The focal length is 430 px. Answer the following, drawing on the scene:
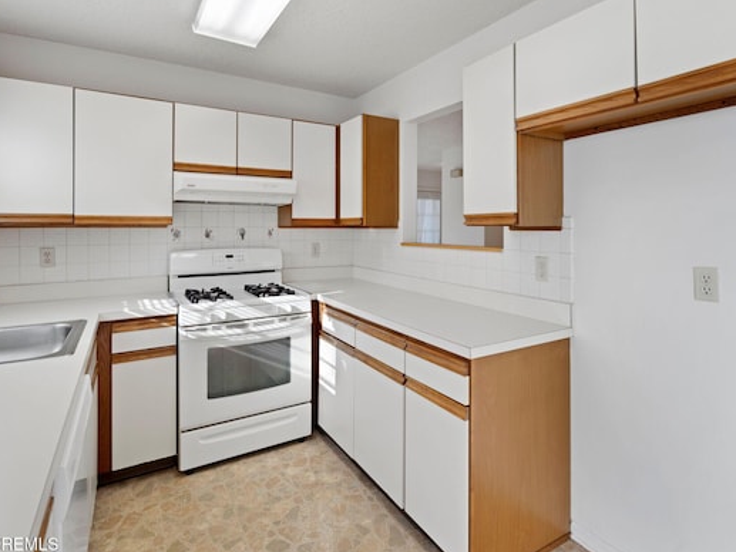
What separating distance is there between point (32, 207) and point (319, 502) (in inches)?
84.5

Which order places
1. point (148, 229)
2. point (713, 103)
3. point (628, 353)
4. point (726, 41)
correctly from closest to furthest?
point (726, 41)
point (713, 103)
point (628, 353)
point (148, 229)

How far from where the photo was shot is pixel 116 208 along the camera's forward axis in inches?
97.5

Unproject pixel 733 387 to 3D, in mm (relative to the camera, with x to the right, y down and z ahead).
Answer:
(1201, 366, 1411)

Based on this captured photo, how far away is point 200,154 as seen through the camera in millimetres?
2665

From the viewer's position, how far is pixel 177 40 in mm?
2496

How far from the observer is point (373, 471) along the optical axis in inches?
87.9

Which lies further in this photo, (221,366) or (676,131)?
(221,366)

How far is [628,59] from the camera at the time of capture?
1.35 meters

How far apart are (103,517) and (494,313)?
212 cm

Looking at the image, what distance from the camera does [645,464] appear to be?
1668 mm

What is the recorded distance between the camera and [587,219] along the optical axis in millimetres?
1831

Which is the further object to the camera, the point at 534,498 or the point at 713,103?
the point at 534,498

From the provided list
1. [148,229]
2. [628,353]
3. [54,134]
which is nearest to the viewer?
[628,353]

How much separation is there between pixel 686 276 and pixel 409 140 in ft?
6.56

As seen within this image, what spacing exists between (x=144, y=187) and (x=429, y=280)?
1.81m

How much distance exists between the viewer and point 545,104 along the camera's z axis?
1.61 meters

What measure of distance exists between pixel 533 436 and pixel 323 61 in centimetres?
249

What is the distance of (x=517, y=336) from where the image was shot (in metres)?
1.72

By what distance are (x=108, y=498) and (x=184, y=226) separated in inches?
64.4

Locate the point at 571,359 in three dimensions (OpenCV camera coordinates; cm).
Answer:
(90, 37, 191)

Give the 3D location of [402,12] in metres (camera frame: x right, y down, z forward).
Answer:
(0.17, -1.33, 2.15)

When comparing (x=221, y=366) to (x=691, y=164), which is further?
(x=221, y=366)
